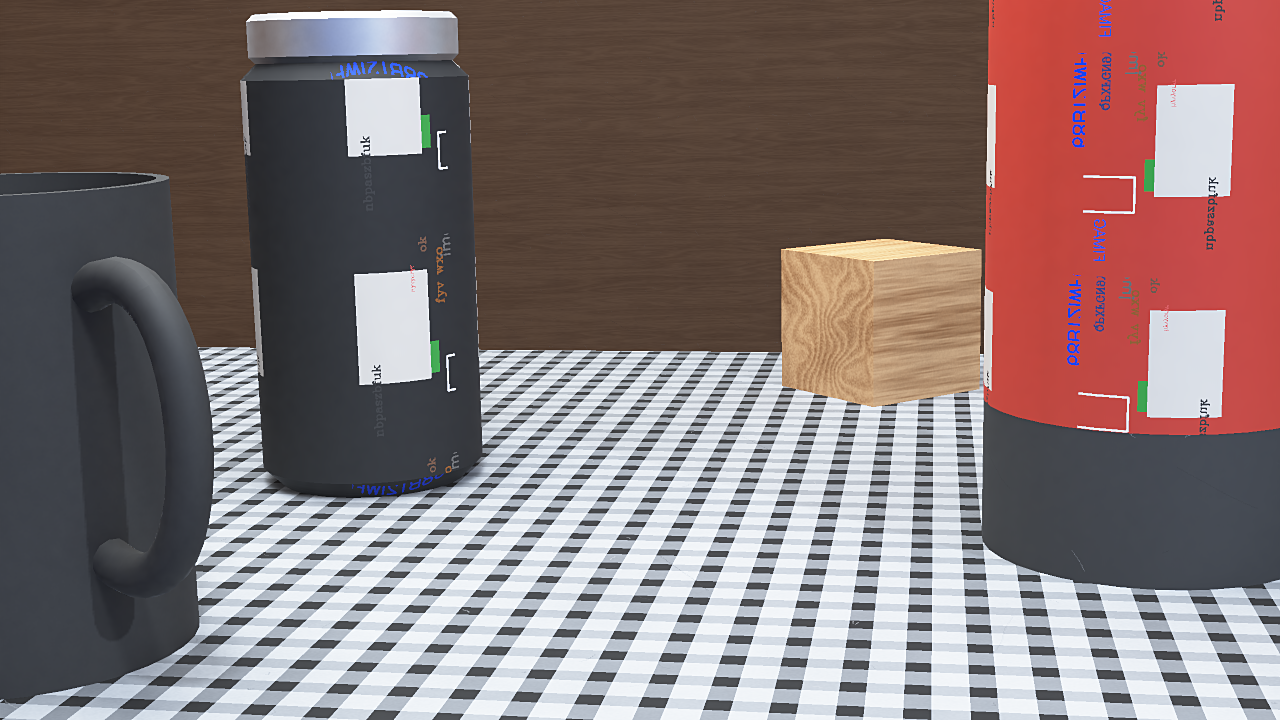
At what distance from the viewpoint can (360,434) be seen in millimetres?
530

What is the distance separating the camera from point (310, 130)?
0.514 m

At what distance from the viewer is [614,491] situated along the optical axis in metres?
0.541

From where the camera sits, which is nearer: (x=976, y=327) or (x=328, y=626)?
(x=328, y=626)

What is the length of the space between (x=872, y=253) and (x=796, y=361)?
0.055m

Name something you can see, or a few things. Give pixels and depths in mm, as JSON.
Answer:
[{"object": "mug", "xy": [96, 433], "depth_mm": 375}, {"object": "block", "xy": [881, 320], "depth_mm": 656}]

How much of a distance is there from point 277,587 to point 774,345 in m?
3.144

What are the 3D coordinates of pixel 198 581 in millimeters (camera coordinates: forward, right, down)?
(455, -117, 59)

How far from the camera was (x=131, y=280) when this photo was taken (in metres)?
0.355

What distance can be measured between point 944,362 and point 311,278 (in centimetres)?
27.1

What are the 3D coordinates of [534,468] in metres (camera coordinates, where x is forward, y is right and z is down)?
(0.573, -0.035, 0.036)

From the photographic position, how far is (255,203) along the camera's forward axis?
533 mm

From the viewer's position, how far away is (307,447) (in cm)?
53.4

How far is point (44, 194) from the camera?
1.185 ft

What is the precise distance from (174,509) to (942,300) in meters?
0.387

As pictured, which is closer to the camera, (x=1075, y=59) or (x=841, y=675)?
(x=841, y=675)

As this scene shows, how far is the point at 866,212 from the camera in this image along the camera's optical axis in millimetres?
3518

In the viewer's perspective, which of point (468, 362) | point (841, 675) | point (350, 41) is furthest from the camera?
point (468, 362)
